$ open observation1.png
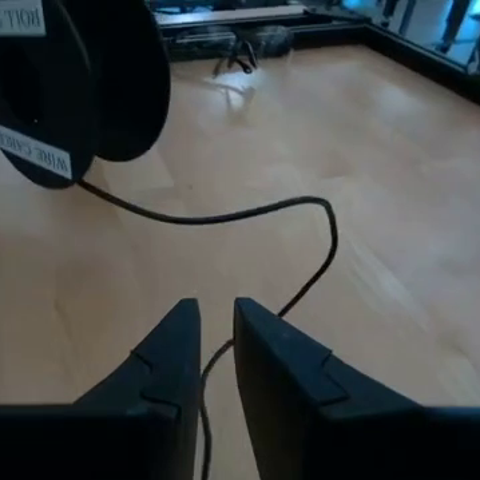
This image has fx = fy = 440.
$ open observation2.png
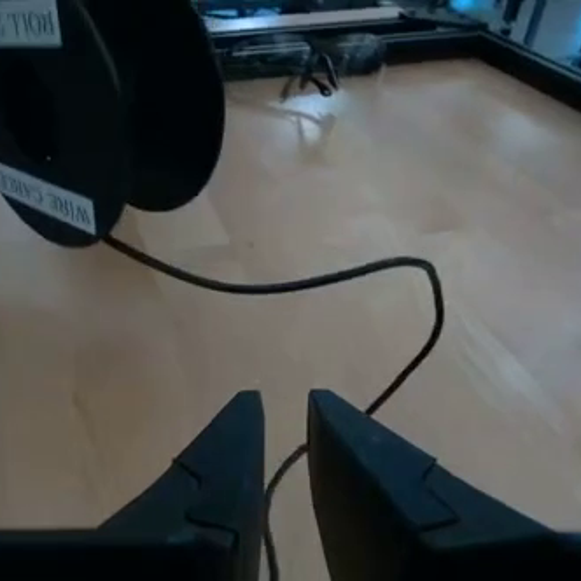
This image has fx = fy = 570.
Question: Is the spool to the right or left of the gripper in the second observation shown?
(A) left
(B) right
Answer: (A) left

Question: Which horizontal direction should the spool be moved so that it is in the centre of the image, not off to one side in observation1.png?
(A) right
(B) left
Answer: (A) right

